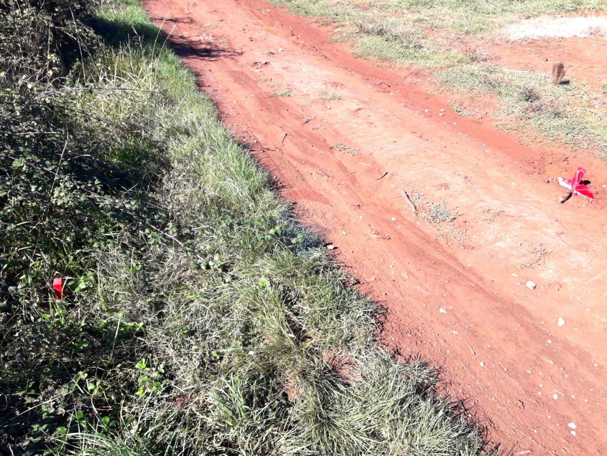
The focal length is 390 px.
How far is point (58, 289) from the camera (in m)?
2.697
